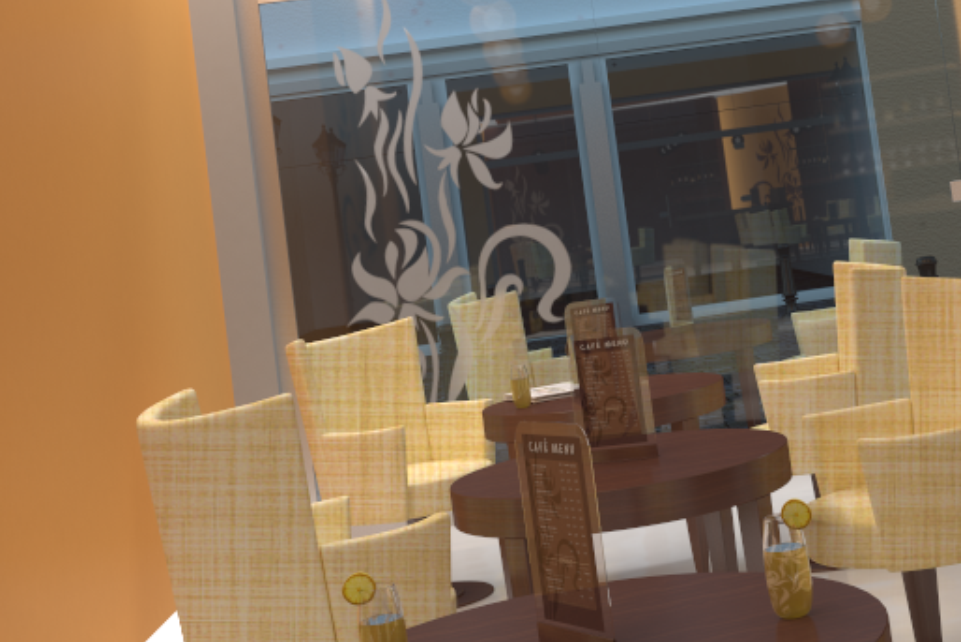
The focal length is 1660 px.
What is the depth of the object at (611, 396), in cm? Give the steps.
Edge pixels: (603, 337), (623, 459)
Physical size ~ 31.9 cm
Size in the image = sqrt((623 - 603)**2 + (459 - 337)**2) = 124 px
Distance from the camera = focal length * physical size / size in the image = 1660 * 31.9 / 124 = 427.0 cm
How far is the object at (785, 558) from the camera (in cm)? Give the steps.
Edge pixels: (788, 499), (792, 619)
Physical size ~ 17.8 cm
Size in the image = sqrt((792 - 788)**2 + (619 - 499)**2) = 120 px
Distance from the camera = focal length * physical size / size in the image = 1660 * 17.8 / 120 = 246.2 cm
